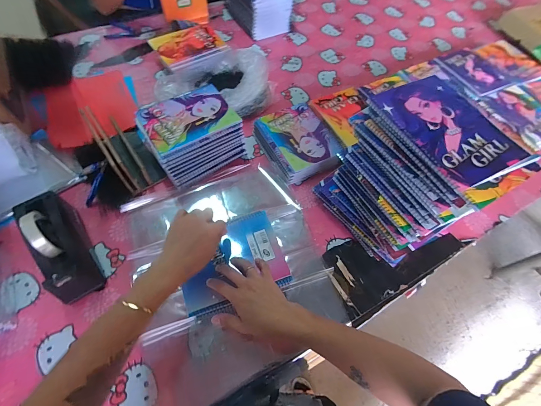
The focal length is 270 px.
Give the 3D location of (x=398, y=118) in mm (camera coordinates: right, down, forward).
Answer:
(197, -130, 421)

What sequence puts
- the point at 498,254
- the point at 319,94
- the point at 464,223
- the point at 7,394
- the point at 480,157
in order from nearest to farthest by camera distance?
the point at 480,157
the point at 7,394
the point at 464,223
the point at 319,94
the point at 498,254

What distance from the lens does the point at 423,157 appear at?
15.29 inches

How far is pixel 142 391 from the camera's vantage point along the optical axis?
46.9cm

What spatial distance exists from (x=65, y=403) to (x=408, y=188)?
0.52 meters

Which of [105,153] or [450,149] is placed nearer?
[450,149]

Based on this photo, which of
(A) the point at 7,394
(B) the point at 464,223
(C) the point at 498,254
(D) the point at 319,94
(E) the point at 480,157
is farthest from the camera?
(C) the point at 498,254

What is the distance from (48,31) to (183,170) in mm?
2177

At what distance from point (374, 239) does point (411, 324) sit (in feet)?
3.74

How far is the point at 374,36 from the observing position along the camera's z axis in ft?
3.53

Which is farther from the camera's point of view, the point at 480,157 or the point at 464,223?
the point at 464,223

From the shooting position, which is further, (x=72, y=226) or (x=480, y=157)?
(x=72, y=226)

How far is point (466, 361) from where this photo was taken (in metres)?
1.36

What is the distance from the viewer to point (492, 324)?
145.7 centimetres

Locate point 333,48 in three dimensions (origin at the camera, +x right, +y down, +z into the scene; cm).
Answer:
(23.4, -57.3, 101.5)

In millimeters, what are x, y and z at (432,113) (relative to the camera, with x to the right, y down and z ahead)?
(253, -139, 428)

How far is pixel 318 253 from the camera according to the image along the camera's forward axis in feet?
2.00

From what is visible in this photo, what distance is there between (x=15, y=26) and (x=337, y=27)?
989mm

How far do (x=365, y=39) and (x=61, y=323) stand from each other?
1263mm

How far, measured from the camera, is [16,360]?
1.591ft

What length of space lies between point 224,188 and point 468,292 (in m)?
1.58

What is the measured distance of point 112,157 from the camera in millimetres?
565

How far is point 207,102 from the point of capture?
2.175ft
